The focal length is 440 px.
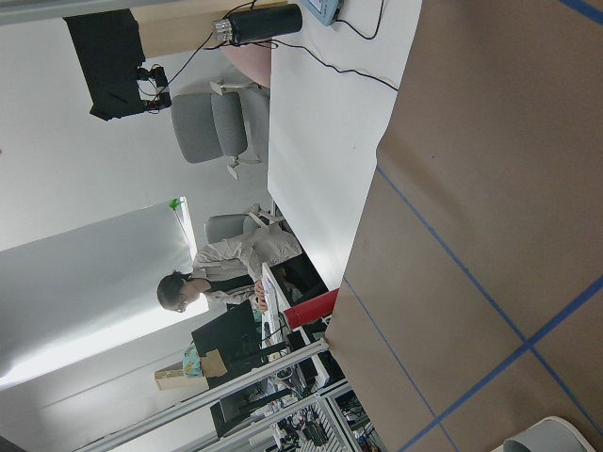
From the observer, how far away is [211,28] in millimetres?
1135

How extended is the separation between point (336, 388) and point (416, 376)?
1.10 meters

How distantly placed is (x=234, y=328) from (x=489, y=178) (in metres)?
1.81

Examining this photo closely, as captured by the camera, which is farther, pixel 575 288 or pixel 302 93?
pixel 302 93

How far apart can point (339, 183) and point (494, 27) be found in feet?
2.43

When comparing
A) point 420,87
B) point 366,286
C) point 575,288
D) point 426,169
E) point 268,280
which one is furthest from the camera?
point 268,280

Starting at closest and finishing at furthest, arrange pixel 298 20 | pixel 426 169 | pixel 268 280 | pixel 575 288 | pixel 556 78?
pixel 556 78, pixel 575 288, pixel 426 169, pixel 298 20, pixel 268 280

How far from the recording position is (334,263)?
1.45m

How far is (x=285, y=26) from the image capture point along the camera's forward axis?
3.723ft

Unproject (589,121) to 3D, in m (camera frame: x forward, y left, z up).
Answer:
(0.452, -0.298, 0.108)

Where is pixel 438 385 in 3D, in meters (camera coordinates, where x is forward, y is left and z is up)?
(0.896, -0.279, -0.332)

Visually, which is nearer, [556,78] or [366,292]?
[556,78]

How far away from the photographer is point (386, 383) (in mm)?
1128

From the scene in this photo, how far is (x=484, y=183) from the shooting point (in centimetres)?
60.8

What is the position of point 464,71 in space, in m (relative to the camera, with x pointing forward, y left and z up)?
(0.578, -0.214, 0.204)

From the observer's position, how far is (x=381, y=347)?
1087 mm

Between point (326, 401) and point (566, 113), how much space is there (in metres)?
1.75

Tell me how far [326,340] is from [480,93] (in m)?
1.05

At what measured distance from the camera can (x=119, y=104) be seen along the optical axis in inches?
46.16

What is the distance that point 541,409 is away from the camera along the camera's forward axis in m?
0.65

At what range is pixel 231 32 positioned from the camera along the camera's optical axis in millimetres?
1089

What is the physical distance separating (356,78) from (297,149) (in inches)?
18.20
